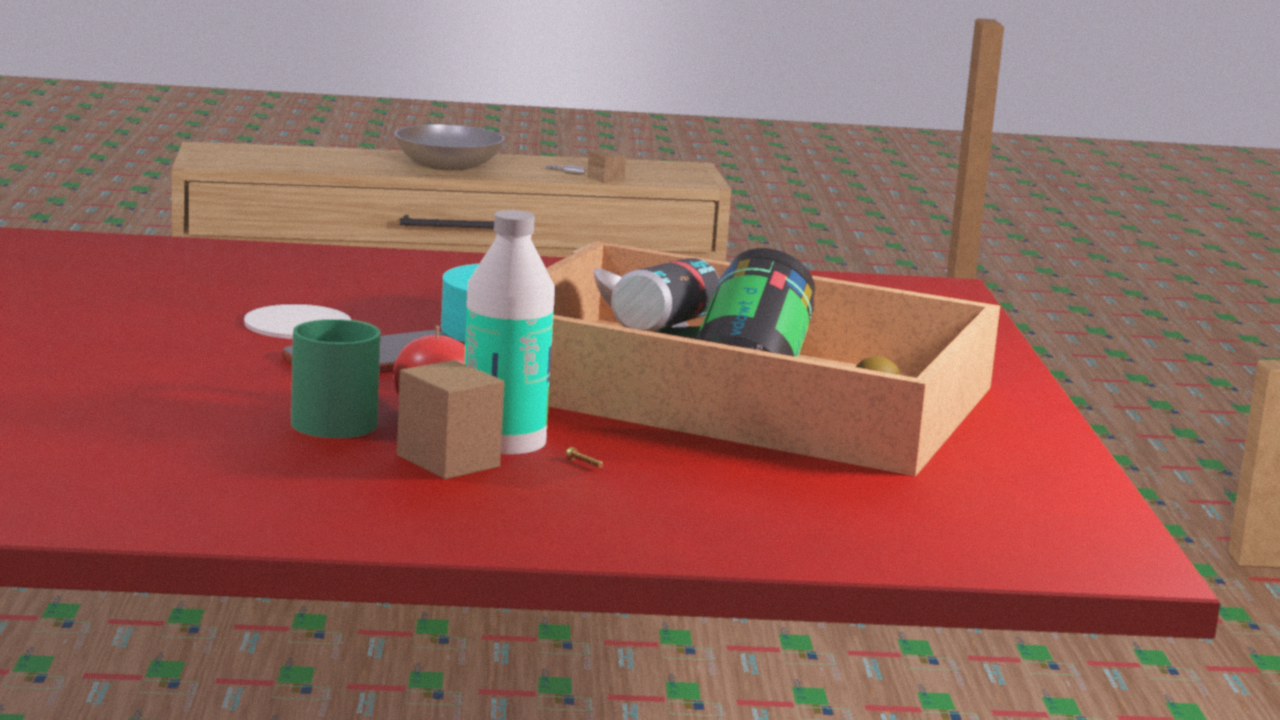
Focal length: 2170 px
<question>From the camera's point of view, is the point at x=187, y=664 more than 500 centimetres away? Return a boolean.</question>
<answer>false</answer>
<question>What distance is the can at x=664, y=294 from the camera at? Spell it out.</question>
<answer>one hundred seventy-seven centimetres</answer>
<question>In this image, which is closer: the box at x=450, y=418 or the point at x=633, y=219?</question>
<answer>the box at x=450, y=418</answer>
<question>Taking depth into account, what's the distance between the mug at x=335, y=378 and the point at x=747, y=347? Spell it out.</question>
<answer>thirty-three centimetres</answer>
